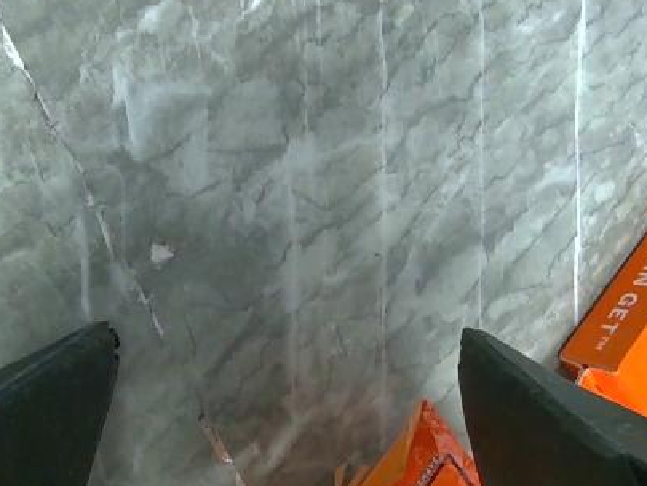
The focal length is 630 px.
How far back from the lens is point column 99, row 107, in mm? 147mm
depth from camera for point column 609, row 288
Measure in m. 0.219m
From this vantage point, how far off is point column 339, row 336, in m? 0.179m
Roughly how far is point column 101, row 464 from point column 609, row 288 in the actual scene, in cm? 17.3cm
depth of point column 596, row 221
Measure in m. 0.217m
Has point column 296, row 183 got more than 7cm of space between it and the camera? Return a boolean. true
